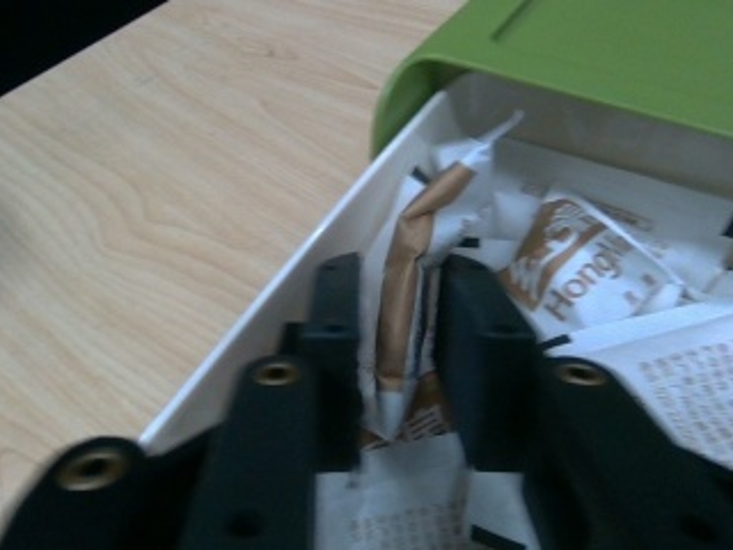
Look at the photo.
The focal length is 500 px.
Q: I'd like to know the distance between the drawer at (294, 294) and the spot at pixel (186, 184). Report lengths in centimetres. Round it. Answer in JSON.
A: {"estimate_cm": 22}
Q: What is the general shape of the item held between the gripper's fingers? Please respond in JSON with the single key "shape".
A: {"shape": "long and narrow"}
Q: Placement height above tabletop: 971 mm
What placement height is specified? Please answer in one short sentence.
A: The specified placement height is 971 mm.
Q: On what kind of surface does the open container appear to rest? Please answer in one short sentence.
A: It appears to rest on a light surface with a wood-grain pattern.
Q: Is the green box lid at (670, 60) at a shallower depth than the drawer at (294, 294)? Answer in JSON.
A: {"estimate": false}
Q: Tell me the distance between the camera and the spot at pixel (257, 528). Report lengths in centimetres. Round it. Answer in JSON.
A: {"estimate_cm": 5}
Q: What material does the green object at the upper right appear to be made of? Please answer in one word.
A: Plastic
